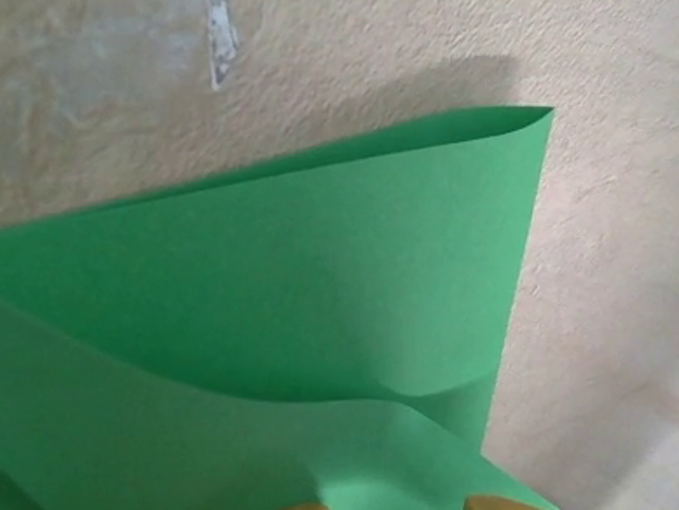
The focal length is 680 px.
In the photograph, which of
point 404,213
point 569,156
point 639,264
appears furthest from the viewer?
point 639,264

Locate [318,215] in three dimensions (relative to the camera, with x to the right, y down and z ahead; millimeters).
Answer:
(-2, -4, 78)

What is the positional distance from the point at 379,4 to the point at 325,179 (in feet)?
0.063

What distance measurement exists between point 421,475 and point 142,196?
6.4cm

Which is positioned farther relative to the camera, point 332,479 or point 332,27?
point 332,479

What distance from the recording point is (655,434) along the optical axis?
226 mm

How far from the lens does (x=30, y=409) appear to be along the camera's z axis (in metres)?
0.063

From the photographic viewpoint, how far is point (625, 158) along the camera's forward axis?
125 millimetres

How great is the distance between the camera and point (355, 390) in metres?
0.094

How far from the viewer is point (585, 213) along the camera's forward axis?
123 mm

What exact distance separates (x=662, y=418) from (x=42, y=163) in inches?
8.92

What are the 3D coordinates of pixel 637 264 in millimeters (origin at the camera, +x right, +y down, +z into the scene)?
(68, 2, 151)

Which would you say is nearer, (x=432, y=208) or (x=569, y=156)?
(x=432, y=208)

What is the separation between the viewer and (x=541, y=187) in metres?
0.108

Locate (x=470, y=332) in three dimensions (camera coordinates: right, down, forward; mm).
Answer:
(21, 13, 109)

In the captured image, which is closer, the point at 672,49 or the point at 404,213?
the point at 404,213

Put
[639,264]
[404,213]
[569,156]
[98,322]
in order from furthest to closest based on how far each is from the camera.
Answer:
1. [639,264]
2. [569,156]
3. [404,213]
4. [98,322]

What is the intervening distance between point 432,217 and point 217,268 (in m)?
0.032

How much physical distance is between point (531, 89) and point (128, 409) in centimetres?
6.8

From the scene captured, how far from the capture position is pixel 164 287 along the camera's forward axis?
6.9cm

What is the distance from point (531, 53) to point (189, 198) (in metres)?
0.054

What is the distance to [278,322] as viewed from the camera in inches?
3.16

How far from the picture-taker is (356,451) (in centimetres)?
9.3
